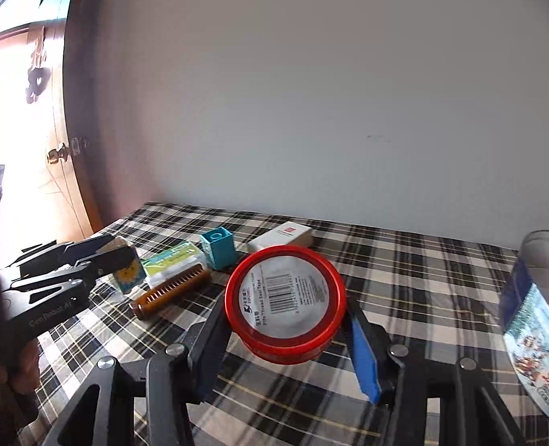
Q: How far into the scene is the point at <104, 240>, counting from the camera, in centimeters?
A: 18.6
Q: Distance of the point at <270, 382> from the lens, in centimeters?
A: 15.4
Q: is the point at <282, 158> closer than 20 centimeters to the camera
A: No.
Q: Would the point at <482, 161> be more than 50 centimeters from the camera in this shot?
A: No.
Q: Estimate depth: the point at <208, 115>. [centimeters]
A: 43.4
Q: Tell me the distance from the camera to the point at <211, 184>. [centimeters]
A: 48.9
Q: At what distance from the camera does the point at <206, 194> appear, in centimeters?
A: 50.5
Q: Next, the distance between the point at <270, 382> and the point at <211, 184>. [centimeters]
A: 40.7
